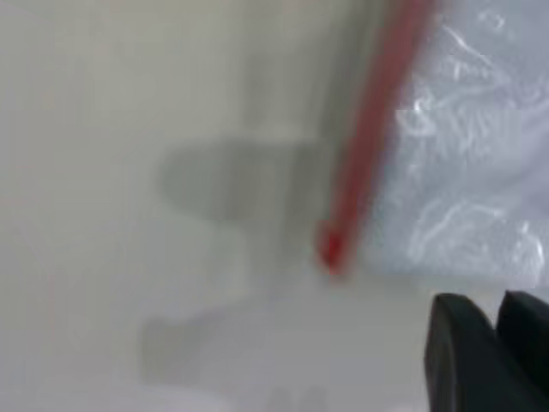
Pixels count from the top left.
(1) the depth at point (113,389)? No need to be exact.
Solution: approximately 22 centimetres
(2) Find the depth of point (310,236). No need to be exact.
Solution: approximately 22 centimetres
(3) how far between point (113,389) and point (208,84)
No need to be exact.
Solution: approximately 13 centimetres
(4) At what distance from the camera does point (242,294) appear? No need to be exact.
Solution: approximately 22 centimetres
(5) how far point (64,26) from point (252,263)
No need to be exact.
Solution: approximately 12 centimetres
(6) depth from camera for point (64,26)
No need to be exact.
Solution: approximately 21 centimetres
